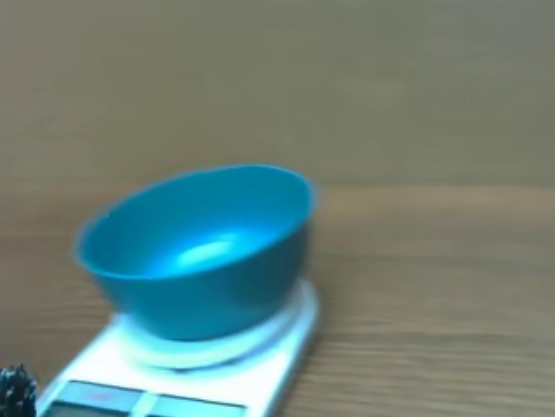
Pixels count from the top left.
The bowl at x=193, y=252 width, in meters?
0.138 m.
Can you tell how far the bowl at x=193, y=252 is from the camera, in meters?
0.467 m.
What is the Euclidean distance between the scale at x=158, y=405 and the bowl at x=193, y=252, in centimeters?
14.6 cm.
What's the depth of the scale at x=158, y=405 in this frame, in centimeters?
34.5 cm.
